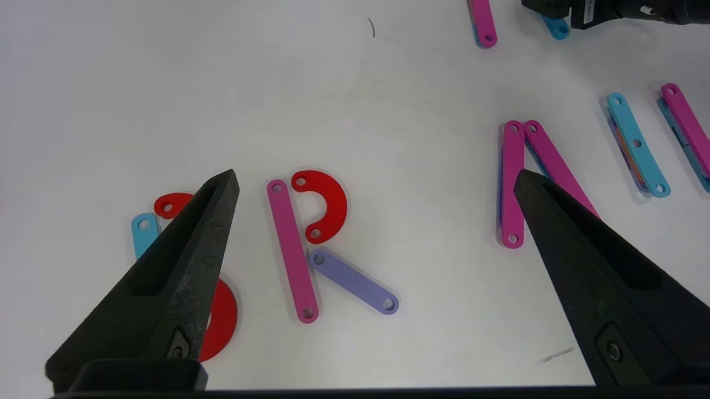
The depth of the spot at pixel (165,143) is 0.339 meters.
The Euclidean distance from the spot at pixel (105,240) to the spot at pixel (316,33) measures 0.290 meters.
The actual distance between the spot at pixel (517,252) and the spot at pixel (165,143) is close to 0.348 meters.
